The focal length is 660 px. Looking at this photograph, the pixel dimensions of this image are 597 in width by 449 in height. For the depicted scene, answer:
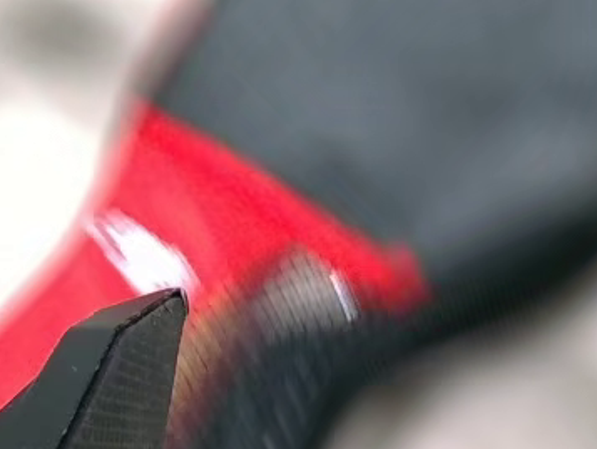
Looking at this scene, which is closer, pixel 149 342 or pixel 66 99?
pixel 149 342

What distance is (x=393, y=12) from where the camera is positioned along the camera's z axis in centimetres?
21.7

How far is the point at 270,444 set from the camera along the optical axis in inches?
6.57

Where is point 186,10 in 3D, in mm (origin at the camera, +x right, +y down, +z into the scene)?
(-44, -84, 265)

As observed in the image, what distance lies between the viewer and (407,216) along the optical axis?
0.180 m

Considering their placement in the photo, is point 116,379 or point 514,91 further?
point 514,91

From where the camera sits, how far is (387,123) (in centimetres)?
19.9

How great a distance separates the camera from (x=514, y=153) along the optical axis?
0.177 metres

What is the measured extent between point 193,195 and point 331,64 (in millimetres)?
64

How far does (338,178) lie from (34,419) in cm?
14.1

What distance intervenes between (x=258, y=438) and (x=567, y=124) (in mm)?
116

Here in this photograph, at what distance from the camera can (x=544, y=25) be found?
7.48 inches

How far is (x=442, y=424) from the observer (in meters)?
0.166

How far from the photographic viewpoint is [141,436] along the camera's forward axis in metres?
0.083

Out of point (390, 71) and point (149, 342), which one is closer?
point (149, 342)

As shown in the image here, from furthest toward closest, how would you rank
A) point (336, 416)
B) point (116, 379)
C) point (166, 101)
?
point (166, 101), point (336, 416), point (116, 379)

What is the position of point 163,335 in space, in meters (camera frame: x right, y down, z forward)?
(-0.019, 0.016, 0.095)

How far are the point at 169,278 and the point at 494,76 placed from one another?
0.112m

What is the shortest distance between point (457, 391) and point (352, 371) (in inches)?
1.10

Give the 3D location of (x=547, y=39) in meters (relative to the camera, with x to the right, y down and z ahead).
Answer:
(0.072, -0.053, 0.188)

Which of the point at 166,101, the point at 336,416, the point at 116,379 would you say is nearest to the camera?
the point at 116,379

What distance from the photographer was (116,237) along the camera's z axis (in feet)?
0.687

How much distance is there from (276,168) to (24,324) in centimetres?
9.5
